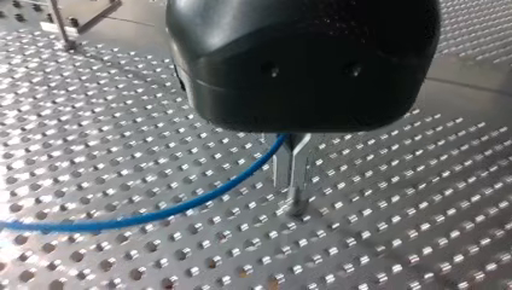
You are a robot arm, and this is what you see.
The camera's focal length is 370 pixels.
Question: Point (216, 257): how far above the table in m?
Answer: 0.000

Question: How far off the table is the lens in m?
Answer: 0.208

